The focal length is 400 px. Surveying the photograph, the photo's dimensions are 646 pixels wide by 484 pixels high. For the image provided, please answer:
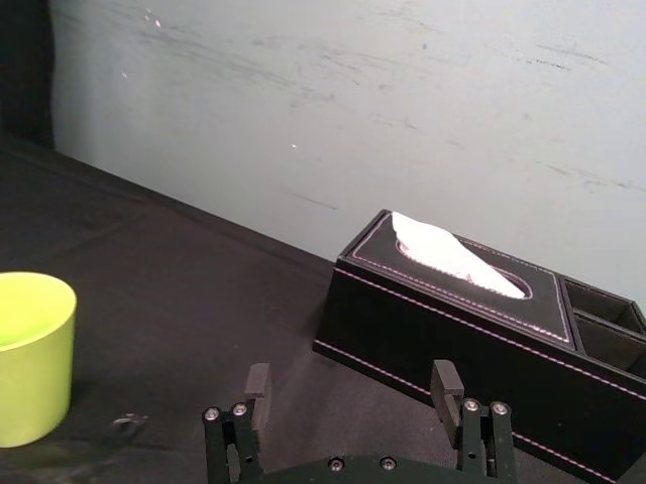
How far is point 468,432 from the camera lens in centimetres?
14.3

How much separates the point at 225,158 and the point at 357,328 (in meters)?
0.582

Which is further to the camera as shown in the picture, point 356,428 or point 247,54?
point 247,54

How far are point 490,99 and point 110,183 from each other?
1.780 ft

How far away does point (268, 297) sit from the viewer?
390mm

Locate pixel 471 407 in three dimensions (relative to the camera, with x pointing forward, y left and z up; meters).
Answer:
(0.149, -0.055, -0.060)

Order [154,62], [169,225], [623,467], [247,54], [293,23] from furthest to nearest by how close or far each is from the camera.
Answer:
[154,62], [247,54], [293,23], [169,225], [623,467]

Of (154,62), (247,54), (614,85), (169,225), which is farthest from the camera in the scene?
(154,62)

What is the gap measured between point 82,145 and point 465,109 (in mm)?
856

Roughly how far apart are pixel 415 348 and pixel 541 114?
0.435 metres

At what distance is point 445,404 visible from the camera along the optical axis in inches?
6.13

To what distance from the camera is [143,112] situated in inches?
32.50

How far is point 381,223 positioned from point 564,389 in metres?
0.190

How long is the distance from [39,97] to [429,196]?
2.401 ft

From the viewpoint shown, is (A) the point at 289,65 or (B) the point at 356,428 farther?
(A) the point at 289,65

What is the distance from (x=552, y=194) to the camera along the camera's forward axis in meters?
0.587

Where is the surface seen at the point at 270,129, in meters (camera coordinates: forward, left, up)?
(0.727, 0.104, 0.218)

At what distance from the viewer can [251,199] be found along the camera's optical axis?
80.4cm

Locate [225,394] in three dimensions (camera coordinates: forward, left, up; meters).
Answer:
(0.282, 0.072, -0.104)

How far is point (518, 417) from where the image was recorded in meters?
0.287

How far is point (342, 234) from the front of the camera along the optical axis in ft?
2.470

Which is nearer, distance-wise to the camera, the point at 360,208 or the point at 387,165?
the point at 387,165

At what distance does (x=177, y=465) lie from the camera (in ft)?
0.763
